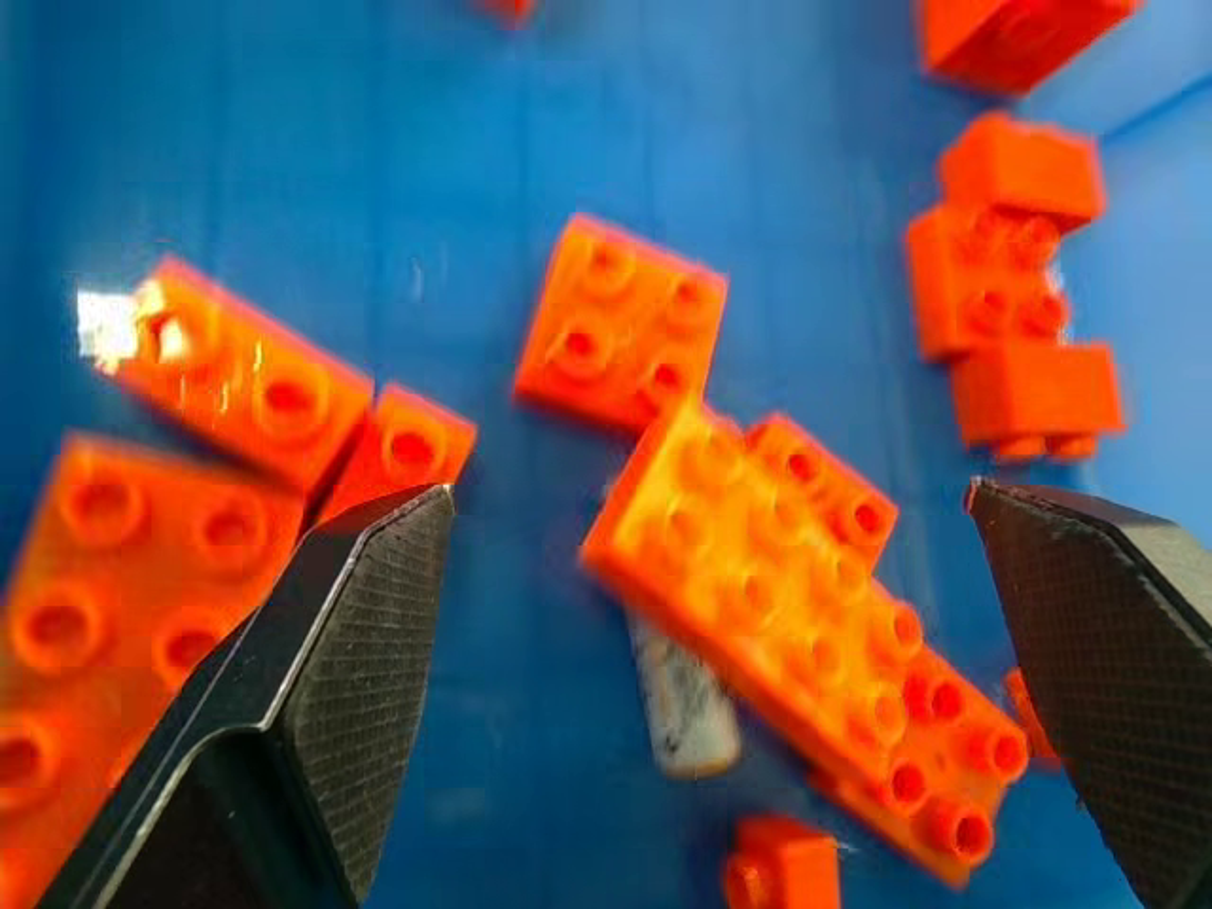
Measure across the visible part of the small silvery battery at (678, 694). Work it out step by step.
Real span ≈ 1.3 cm
Edges: (644, 701), (720, 687)
Span in pixels = √((720 − 644)² + (701 − 687)²) = 77 px
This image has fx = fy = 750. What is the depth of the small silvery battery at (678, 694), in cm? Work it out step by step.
Distance = focal length × real span / span in pixels = 750 × 1.3 / 77 = 12.7 cm
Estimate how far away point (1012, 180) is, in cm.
17.4
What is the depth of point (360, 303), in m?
0.132
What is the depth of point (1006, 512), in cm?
9.5
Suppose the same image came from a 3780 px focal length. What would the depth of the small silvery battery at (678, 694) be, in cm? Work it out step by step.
Distance = focal length × real span / span in pixels = 3780 × 1.3 / 77 = 63.8 cm
